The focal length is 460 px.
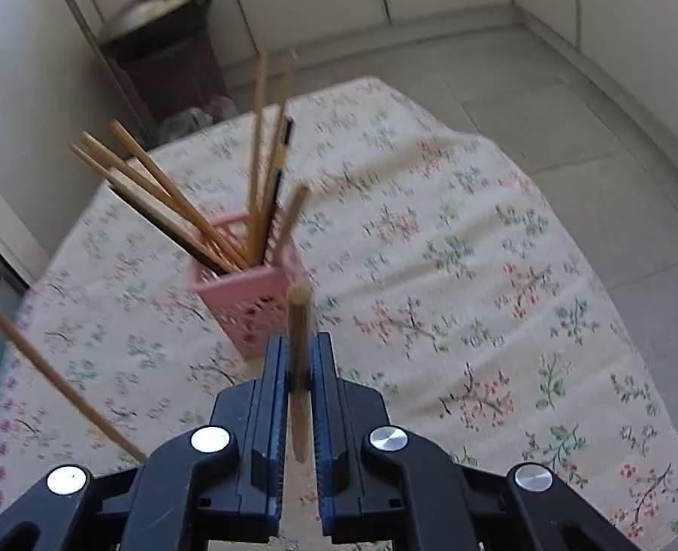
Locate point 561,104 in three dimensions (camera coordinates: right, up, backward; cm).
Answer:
(54.0, 39.3, -95.9)

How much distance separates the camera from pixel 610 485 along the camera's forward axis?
0.258 metres

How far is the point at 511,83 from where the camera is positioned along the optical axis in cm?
105.4

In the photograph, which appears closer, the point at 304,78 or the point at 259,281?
the point at 259,281

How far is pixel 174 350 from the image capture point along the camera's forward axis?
0.419 m

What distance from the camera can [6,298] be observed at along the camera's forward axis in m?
0.528

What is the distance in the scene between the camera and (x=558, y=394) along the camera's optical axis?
12.38 inches

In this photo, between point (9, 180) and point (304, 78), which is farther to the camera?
point (304, 78)

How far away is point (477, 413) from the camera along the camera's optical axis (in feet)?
1.061

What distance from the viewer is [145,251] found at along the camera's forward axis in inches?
20.42

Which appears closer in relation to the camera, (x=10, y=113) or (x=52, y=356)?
(x=52, y=356)

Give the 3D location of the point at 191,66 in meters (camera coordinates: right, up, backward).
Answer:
(-0.352, 0.502, -0.996)

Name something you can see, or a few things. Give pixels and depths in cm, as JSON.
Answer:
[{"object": "pink holder", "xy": [249, 300], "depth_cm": 34.2}, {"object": "worktop", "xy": [458, 266], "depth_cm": 41.2}]

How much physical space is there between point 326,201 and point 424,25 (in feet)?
3.413

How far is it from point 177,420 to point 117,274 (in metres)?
0.222

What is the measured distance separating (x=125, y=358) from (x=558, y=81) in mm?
1137

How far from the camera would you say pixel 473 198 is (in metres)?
0.459

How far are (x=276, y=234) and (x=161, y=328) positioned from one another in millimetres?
170
